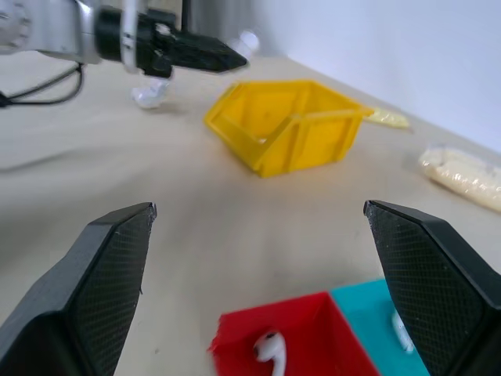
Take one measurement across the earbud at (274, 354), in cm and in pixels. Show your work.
Actual span: about 1.8 cm
Edge pixels: (256, 354), (286, 354)
Span in the image = 286 - 256 = 30 px
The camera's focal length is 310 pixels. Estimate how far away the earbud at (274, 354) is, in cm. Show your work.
Distance from the camera = focal length * actual span / span in the image = 310 * 1.8 / 30 = 18.6 cm
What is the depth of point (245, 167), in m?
0.404
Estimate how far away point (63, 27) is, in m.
0.267
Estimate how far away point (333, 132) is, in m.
0.380
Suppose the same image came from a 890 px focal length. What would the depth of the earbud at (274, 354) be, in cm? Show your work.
Distance from the camera = focal length * actual span / span in the image = 890 * 1.8 / 30 = 53.4 cm
